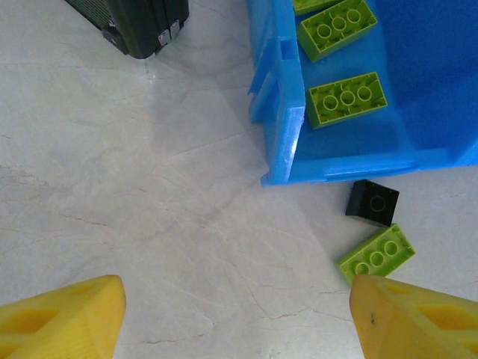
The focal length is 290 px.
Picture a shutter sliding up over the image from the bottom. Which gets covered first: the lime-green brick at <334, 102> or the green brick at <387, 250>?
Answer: The green brick.
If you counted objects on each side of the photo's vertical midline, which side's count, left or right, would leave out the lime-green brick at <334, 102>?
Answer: Left.
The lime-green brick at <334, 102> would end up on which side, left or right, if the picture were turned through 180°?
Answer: Left.
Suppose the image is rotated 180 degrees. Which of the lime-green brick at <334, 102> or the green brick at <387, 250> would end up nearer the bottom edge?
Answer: The lime-green brick.
